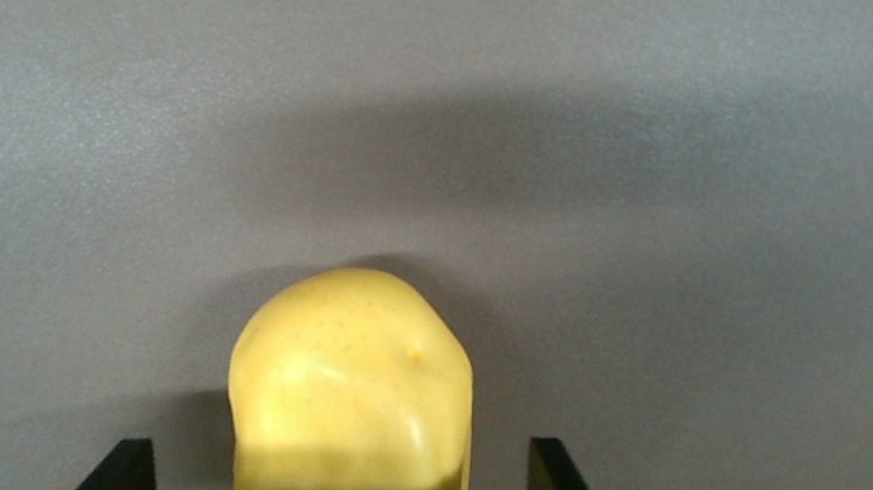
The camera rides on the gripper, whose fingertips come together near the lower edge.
Which way and how far, horizontally and vertically, to line the fingers up with the potato at <349, 457> (centimeters)? Digits only. Use signs: + is left and up.
-0.3, 2.0
Camera distance of the potato at <349, 457> (centimeters)? Digits only.
13.2
